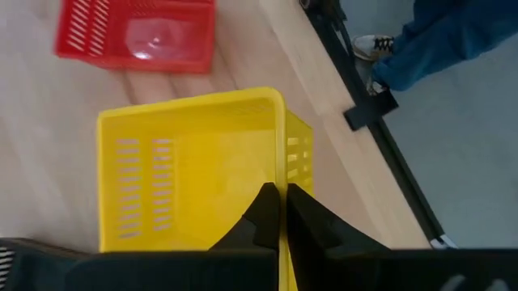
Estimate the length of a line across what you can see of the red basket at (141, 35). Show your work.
True size ≈ 15.0 cm
Opposite edges: (57, 36), (214, 36)
Size in pixels = 214 - 57 = 157 px
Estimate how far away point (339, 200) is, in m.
0.281
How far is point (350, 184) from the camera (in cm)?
28.2
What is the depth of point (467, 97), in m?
0.772
